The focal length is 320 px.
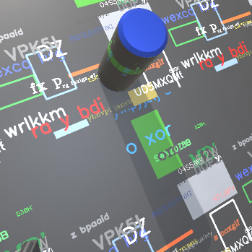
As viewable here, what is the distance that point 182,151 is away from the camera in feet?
1.487

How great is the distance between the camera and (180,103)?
1.528 feet

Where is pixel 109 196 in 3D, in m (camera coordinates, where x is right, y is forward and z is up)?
(-0.021, 0.418, -0.091)

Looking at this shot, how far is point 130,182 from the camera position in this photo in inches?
16.84

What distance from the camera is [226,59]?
0.499 metres

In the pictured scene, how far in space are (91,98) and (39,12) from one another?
13.2cm

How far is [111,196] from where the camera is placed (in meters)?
0.419

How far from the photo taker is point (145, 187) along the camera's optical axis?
0.431m

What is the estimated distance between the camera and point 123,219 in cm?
41.7

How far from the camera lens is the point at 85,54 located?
444 mm

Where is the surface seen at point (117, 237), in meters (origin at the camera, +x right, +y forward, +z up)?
(-0.011, 0.411, -0.142)
